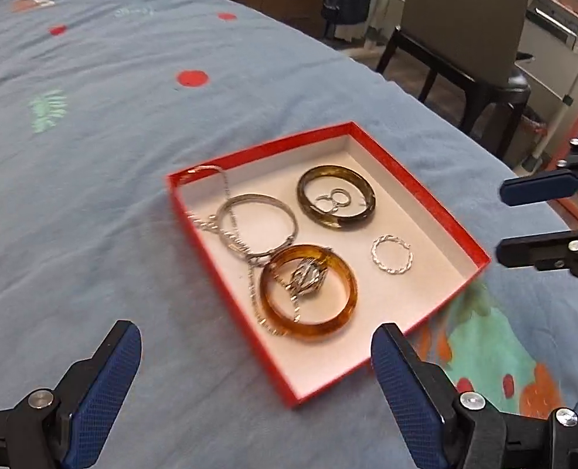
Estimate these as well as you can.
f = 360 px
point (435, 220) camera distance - 12.6 inches.
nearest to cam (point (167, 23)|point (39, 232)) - Point (39, 232).
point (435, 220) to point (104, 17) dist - 28.9 inches.
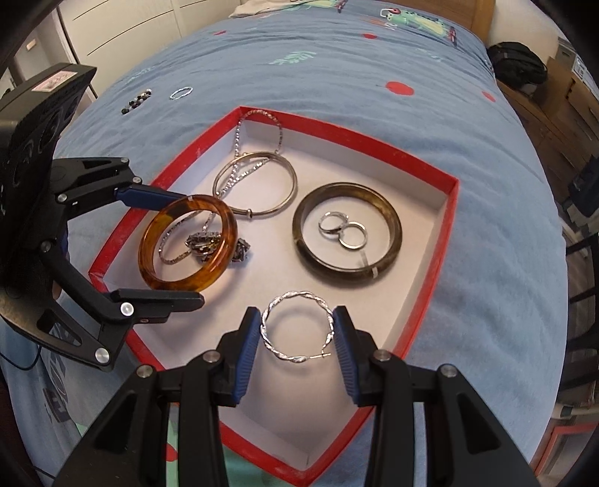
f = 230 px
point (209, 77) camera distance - 11.5 inches.
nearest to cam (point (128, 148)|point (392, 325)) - Point (392, 325).
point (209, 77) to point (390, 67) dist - 12.7 inches.
